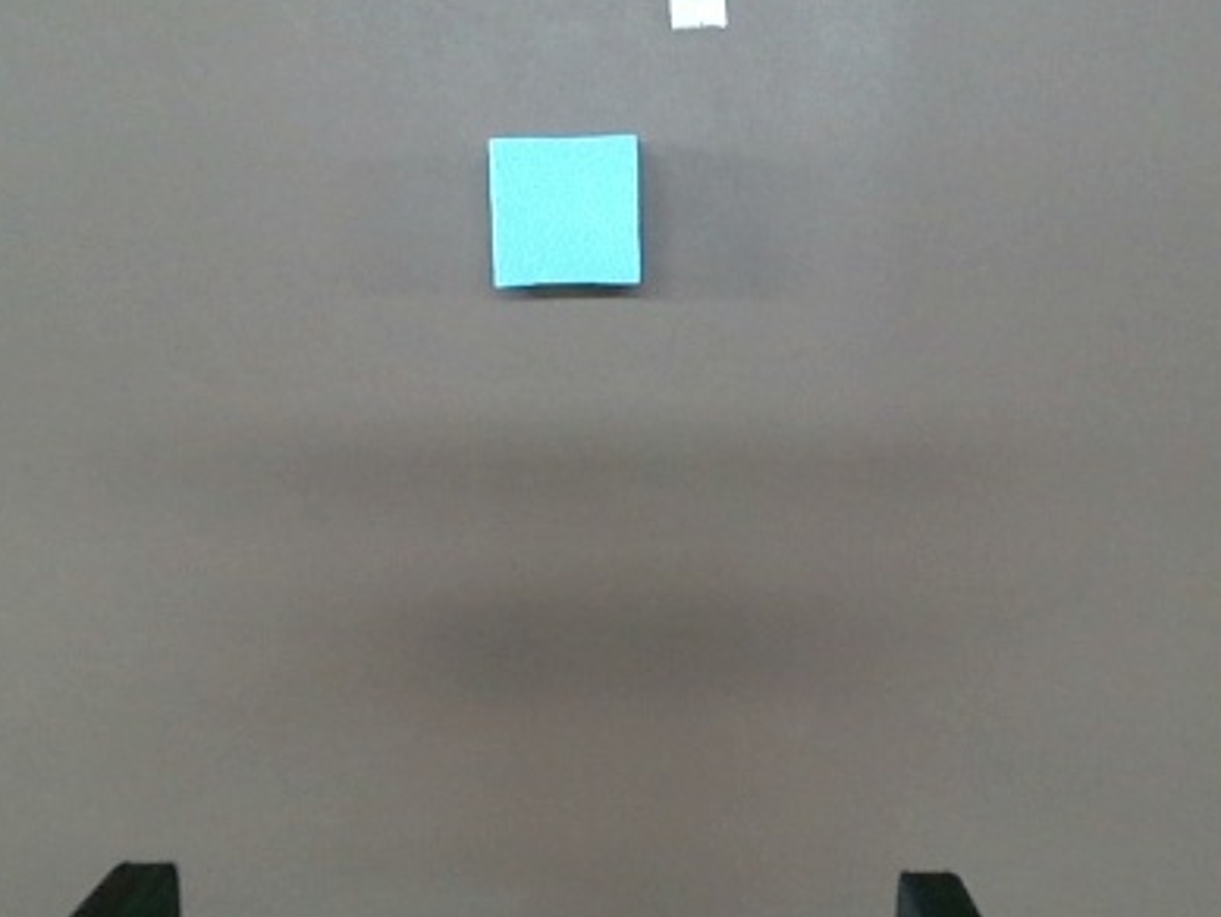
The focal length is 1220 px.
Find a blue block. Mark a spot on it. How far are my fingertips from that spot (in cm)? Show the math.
Where the fingertips would meet: at (542, 894), depth ≈ 16.4 cm
Blue block: at (563, 193), depth ≈ 50.2 cm
Ahead = object depth - fingertip depth = 50.2 - 16.4 = 33.8 cm
Right of the fingertips ≈ -1.2 cm
Down from the fingertips ≈ -16.2 cm
Distance = √(ahead² + right² + down²) = √(33.8² + (-1.2)² + (-16.2)²) = 37.5 cm
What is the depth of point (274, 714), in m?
0.61
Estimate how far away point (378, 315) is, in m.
0.57
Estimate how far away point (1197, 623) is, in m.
0.59
